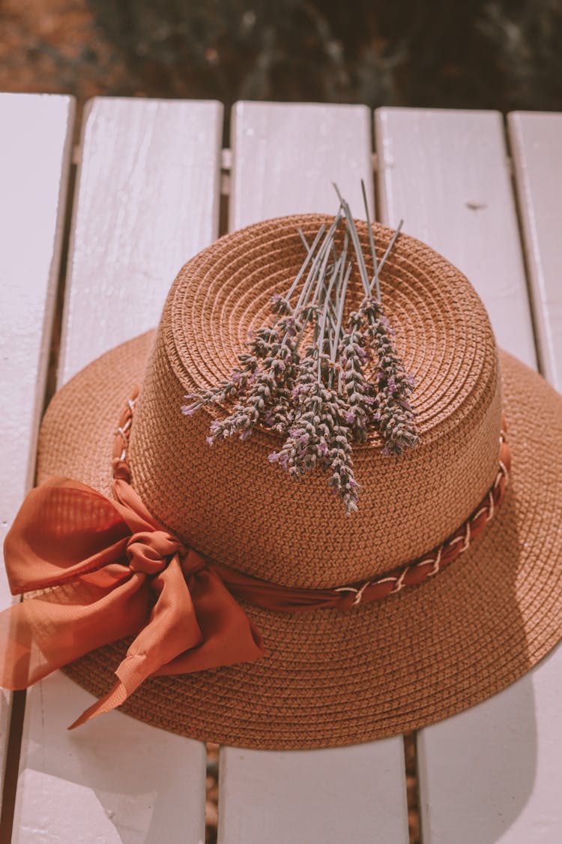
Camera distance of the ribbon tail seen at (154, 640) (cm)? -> 65.1
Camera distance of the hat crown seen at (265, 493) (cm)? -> 65.1
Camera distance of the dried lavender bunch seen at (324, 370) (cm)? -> 65.3
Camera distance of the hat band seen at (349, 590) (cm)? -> 68.9
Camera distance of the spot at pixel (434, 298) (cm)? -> 70.3
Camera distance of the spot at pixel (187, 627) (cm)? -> 66.1
